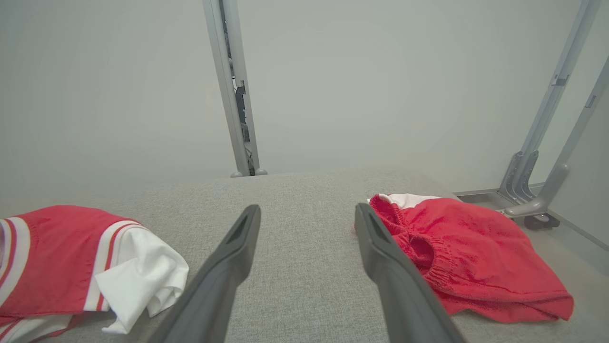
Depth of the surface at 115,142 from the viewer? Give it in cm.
64.7 cm, roughly.

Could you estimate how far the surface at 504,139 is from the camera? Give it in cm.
It's 80.0 cm away.

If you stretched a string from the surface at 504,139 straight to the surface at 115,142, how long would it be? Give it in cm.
124.0 cm

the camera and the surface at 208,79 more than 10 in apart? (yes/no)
Yes

